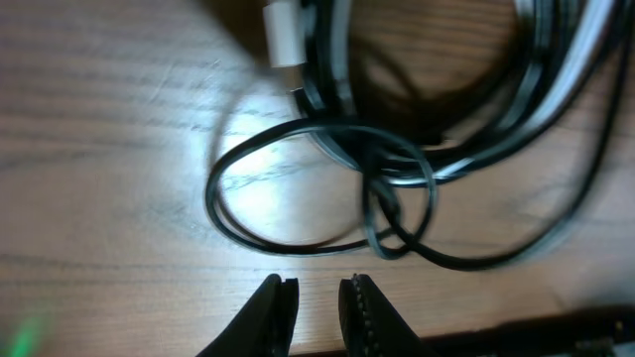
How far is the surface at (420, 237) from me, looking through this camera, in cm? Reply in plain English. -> The range from the camera to the surface at (420, 237) is 19.0 centimeters.
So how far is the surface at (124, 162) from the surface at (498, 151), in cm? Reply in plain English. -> Measured point to point, the surface at (124, 162) and the surface at (498, 151) are 15.5 centimeters apart.
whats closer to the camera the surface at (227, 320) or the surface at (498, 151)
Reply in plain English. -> Between the surface at (227, 320) and the surface at (498, 151), the one closer to the camera is the surface at (498, 151).
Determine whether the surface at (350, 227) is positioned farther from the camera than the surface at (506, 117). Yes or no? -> Yes
